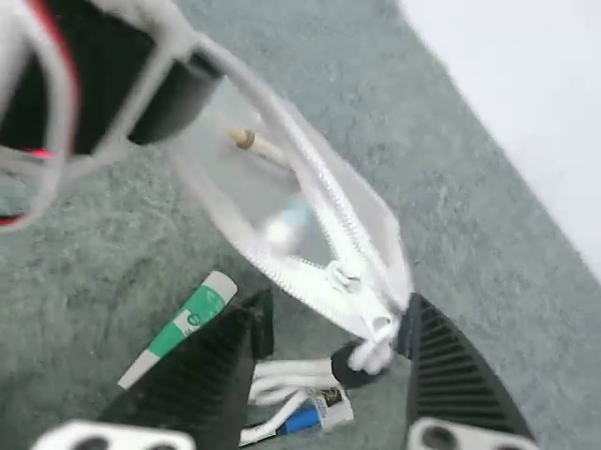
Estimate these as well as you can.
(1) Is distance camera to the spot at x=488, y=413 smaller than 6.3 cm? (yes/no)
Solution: No.
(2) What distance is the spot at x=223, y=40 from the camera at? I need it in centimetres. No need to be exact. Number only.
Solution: 43
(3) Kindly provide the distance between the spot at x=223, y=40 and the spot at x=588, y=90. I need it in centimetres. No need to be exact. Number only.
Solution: 36
